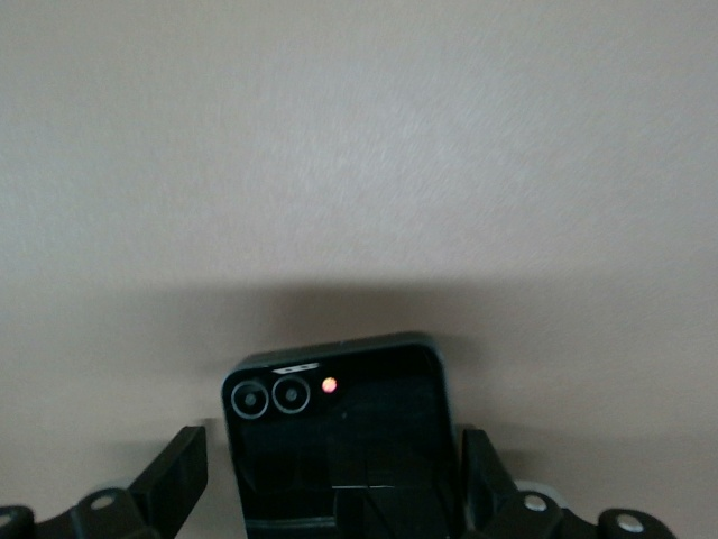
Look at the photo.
1. What translation, sideways and vertical only, points the jaws at the small squarish black phone @ (337, 438)?
Right 0.3cm, up 1.5cm.
2. Estimate how far from the lens the small squarish black phone @ (337, 438) is.
A) 61.4cm
B) 13.3cm
C) 28.6cm
B) 13.3cm
